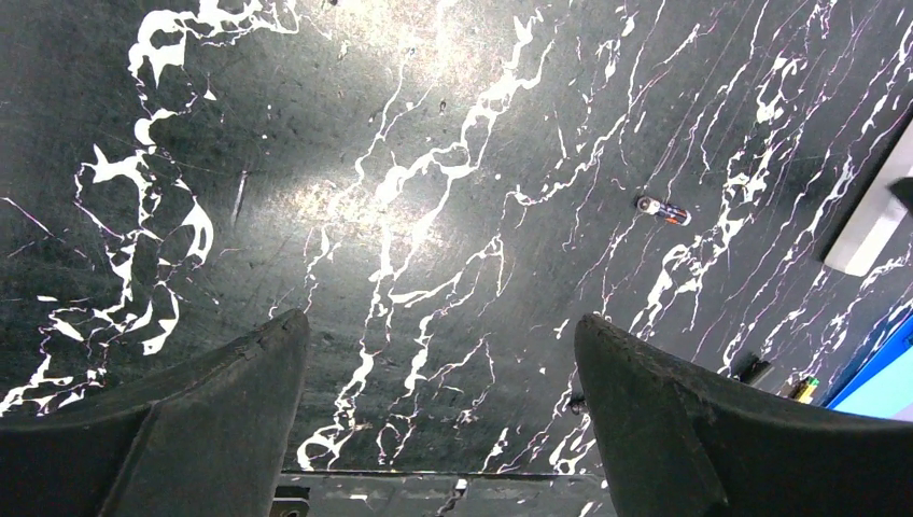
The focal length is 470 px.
How far apart are the fingertips and the dark battery at (x=673, y=214) in centimetres? A rough figure will do. Tell me briefly.
About 21 cm straight-line.
